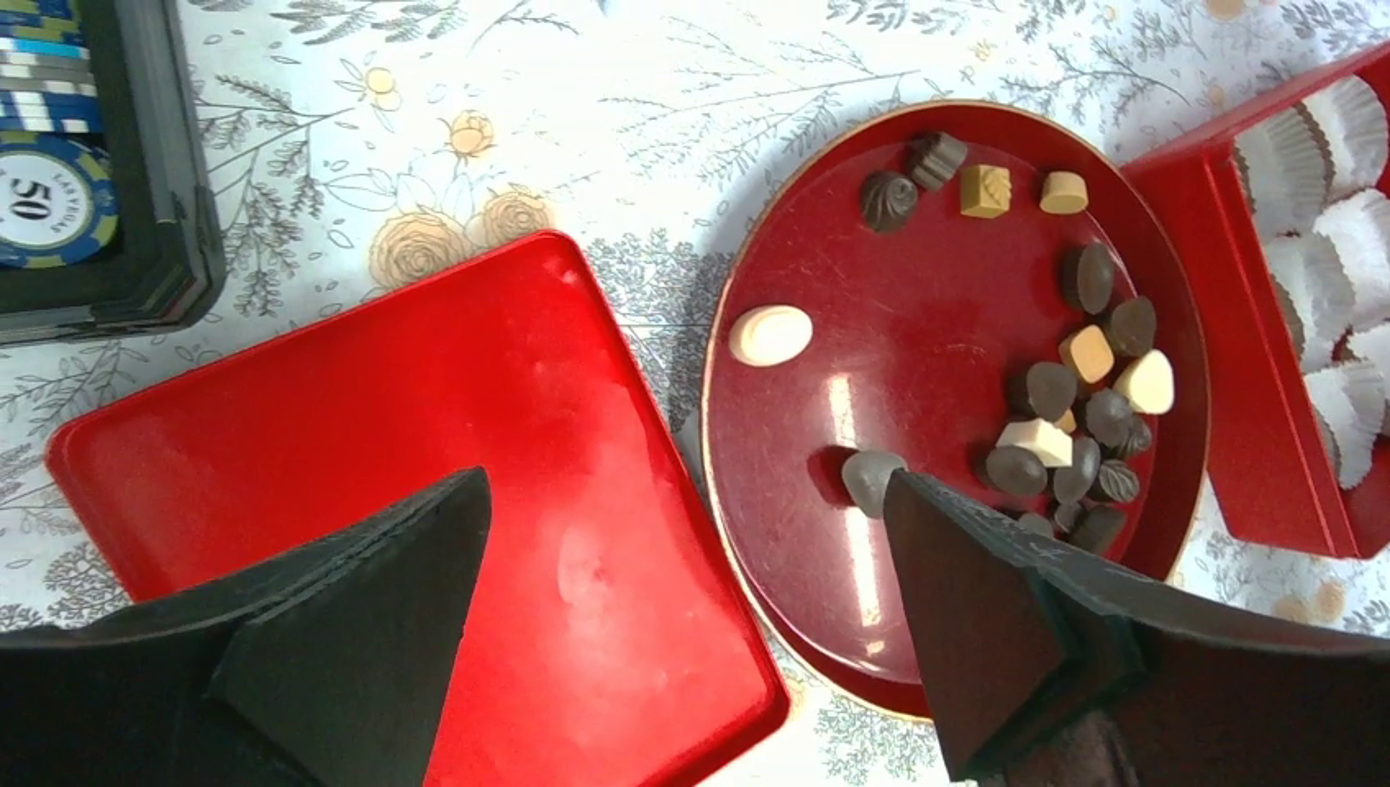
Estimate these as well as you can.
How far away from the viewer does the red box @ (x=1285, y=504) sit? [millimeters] about 394 millimeters
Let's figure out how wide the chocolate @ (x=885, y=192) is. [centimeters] about 2.6 centimeters
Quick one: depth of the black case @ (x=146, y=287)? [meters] about 0.209 meters
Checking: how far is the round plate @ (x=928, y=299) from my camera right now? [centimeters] about 35.8 centimeters
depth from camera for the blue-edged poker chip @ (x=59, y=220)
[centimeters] about 20.6 centimeters
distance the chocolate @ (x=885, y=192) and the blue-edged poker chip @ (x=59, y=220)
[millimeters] about 307 millimeters
